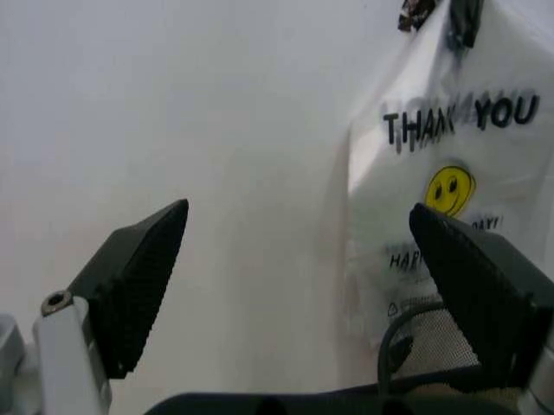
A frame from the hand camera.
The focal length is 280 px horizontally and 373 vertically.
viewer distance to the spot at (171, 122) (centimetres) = 37
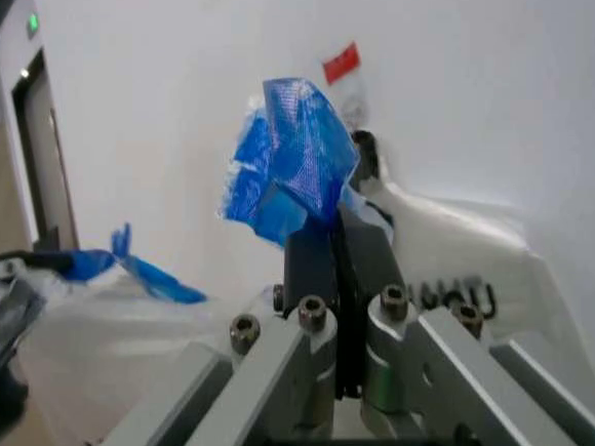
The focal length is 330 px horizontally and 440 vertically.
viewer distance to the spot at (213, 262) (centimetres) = 60
